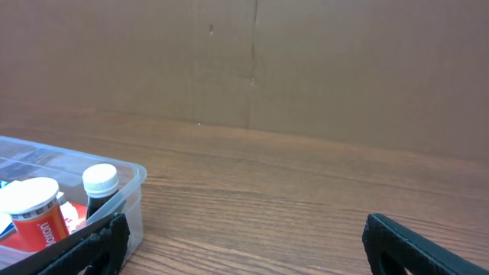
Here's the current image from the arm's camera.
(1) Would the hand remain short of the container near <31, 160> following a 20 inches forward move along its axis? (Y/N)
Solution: N
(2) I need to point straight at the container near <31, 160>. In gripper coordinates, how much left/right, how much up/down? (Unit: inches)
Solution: 11.1 inches to the left, 3.7 inches down
